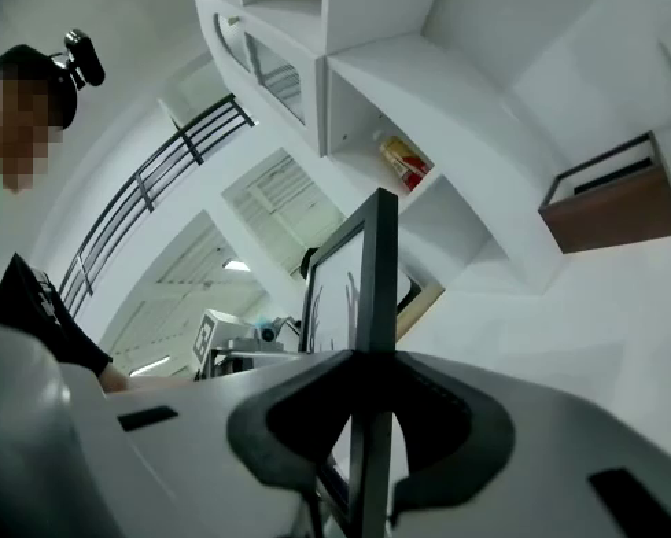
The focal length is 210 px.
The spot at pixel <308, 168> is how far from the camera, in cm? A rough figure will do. approx. 179 cm
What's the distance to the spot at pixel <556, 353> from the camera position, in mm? approx. 147 mm
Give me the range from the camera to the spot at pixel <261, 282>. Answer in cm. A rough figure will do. approx. 190 cm
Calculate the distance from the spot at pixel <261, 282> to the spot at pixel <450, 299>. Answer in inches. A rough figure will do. approx. 68 in
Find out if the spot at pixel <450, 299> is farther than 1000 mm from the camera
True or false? false
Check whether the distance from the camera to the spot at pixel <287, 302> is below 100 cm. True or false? false
